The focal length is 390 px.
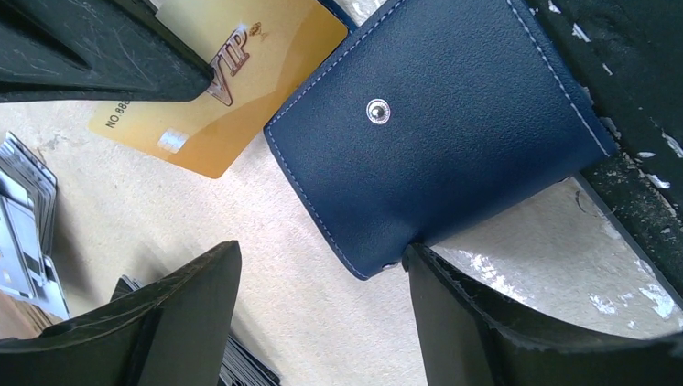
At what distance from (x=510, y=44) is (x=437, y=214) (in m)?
0.058

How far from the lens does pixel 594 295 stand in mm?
136

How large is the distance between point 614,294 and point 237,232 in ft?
0.544

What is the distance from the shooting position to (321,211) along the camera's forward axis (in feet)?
0.510

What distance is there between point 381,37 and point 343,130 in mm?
34

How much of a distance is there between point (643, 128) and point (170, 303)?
0.437ft

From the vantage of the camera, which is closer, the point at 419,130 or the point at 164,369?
the point at 164,369

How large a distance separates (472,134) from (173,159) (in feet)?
0.369

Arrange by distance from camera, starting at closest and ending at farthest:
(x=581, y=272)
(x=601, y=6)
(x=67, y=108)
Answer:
(x=601, y=6) → (x=581, y=272) → (x=67, y=108)

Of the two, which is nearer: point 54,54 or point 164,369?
point 164,369

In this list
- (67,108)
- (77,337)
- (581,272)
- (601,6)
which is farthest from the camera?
(67,108)

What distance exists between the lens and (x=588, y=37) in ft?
0.356

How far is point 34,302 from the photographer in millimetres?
302

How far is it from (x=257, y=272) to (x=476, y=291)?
0.140 m

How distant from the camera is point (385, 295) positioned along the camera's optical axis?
0.177 meters

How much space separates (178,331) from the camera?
0.091m

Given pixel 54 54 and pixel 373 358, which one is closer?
pixel 54 54

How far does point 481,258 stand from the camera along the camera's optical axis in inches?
5.91

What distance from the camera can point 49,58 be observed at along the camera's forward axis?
111 mm

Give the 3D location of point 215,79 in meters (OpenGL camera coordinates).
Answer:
(-0.044, 0.040, -0.138)

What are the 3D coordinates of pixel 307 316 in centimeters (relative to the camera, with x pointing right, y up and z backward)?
(-1.8, -6.4, -20.5)

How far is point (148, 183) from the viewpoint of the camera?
22.7 cm

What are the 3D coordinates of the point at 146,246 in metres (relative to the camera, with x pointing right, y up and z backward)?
(-0.125, -0.034, -0.251)
